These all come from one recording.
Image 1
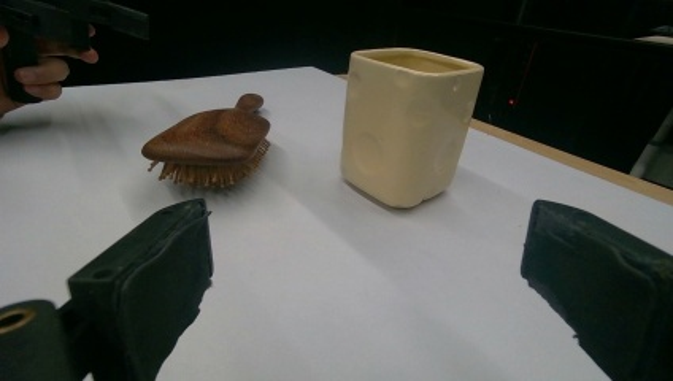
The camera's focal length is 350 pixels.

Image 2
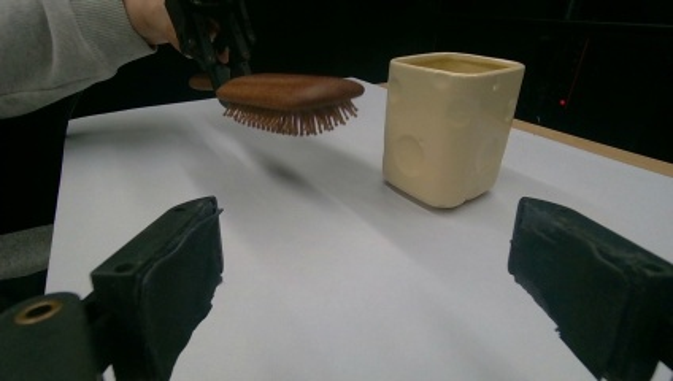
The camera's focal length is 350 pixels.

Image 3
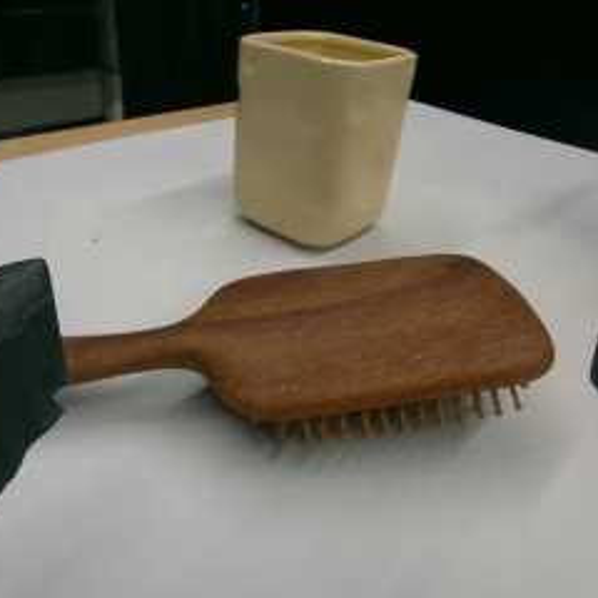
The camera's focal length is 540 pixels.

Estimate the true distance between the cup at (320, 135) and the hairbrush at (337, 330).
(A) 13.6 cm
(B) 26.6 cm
(A) 13.6 cm
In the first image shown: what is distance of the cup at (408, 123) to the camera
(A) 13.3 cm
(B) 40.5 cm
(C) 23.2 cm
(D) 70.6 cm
(C) 23.2 cm
